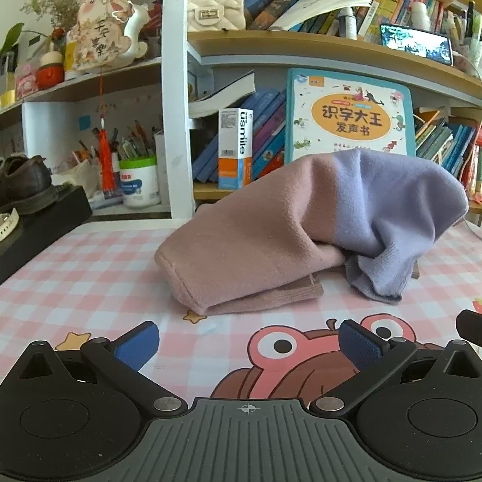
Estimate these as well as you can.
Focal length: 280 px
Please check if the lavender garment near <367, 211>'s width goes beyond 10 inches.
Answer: no
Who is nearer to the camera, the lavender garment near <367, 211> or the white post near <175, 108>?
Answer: Measured from the camera, the closer of the lavender garment near <367, 211> and the white post near <175, 108> is the lavender garment.
